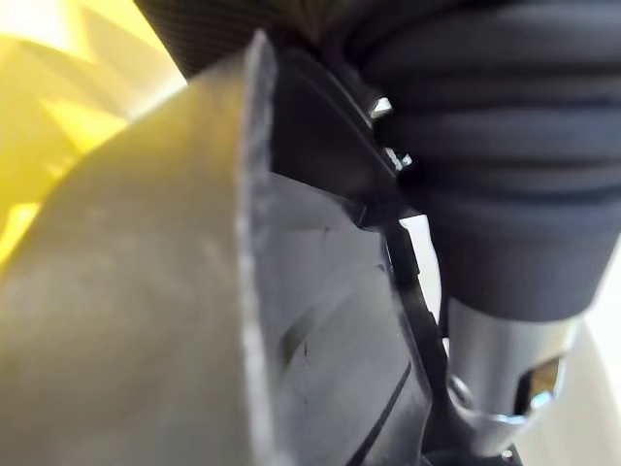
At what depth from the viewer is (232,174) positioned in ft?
0.241

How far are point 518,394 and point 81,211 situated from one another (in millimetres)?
138

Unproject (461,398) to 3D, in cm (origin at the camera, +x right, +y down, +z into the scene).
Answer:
(4.5, 4.6, 9.6)

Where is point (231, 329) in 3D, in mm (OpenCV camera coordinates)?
(-18, 17, 64)

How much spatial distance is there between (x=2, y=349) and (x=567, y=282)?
132mm

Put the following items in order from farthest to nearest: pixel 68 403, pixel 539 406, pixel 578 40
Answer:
pixel 539 406 > pixel 68 403 > pixel 578 40

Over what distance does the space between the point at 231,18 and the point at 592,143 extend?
0.240 ft

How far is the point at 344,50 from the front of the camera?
0.062 meters

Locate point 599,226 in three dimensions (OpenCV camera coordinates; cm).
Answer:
(5.0, -0.4, 5.4)

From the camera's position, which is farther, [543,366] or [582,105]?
[543,366]

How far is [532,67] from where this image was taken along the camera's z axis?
0.044 m

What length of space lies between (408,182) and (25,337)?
101mm

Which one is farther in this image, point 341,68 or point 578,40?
point 341,68

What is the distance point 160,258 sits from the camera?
0.248 ft

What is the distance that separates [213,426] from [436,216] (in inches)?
2.39

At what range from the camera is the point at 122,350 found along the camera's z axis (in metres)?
0.068

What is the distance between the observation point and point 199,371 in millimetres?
62

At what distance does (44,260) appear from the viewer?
0.087 meters

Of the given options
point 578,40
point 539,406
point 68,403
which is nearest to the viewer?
point 578,40

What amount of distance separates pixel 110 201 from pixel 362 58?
0.252 ft

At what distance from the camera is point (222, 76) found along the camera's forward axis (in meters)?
0.078

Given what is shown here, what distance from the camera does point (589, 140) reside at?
4.7cm

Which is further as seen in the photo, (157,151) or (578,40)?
(157,151)
